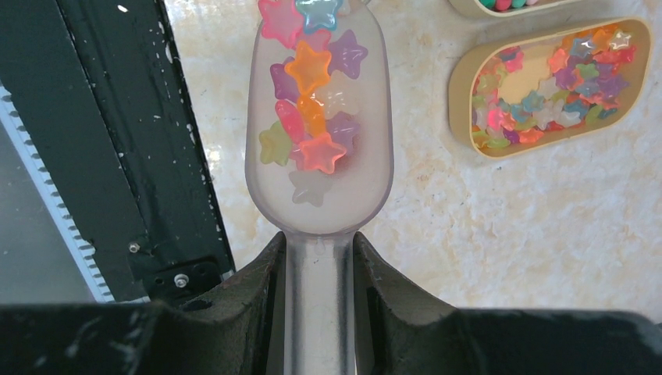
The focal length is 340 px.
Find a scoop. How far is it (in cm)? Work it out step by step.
Pixel: (320, 134)
Endpoints: (248, 187), (389, 187)
Size in pixels = 389 - 248 = 141 px
True size ≈ 5.2 cm
Distance = focal length * true size / size in pixels = 340 * 5.2 / 141 = 12.5 cm
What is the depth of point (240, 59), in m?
0.272
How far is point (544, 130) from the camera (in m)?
0.339
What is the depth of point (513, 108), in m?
0.339
